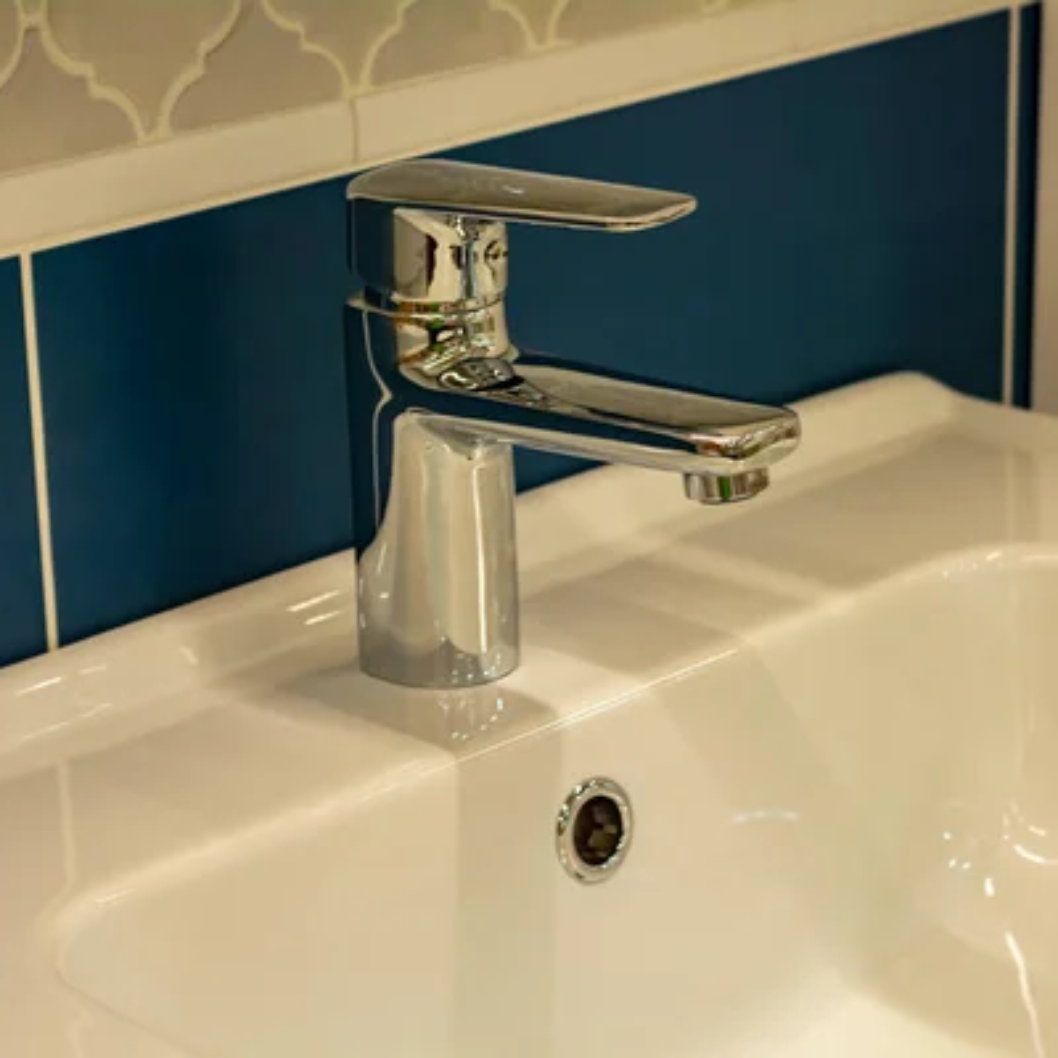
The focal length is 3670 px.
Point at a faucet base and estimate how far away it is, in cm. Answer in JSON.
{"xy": [440, 562], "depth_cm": 106.9}
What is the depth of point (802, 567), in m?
1.175
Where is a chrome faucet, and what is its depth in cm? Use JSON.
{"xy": [490, 406], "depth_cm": 103.4}
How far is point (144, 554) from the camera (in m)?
1.084
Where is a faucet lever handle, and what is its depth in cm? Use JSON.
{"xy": [517, 197], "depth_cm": 100.2}
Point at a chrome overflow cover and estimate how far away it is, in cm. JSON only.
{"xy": [593, 829], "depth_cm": 108.0}
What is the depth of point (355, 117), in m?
1.098
